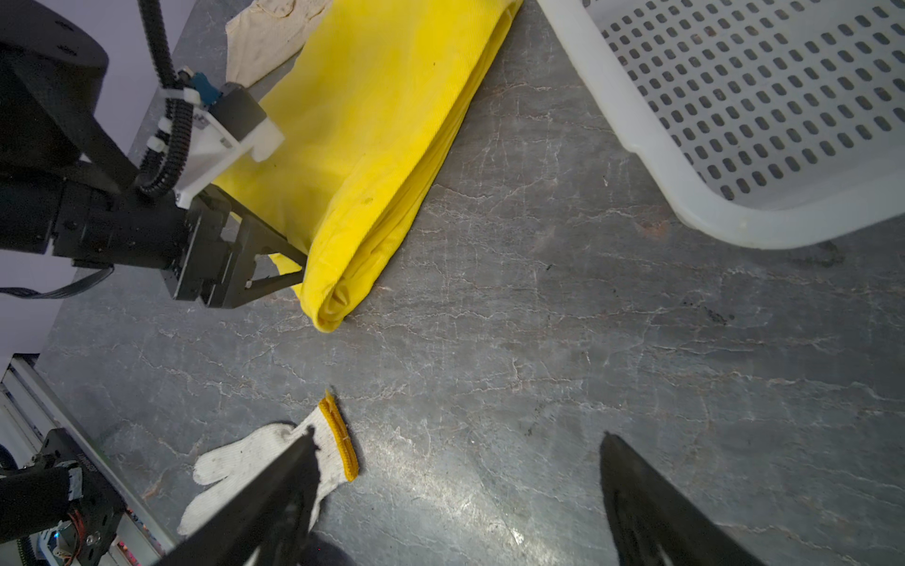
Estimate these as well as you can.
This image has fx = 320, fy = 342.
How far is the trousers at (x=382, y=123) displaced sideways from the gripper fingers?
0.070 m left.
How far is the white knit glove displaced sideways from the gripper fingers?
0.200 m left.
How far is the white perforated basket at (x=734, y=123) displaced sideways from the gripper fingers?
0.192 m right.
How far into the scene is the white knit glove, counting from the camera?
0.303 m.
find the forward offset of the white perforated basket from the fingertips along the tool axis
0.178 m.
How far forward, along the gripper's axis, is the trousers from the tips of the jaws?
0.270 m.
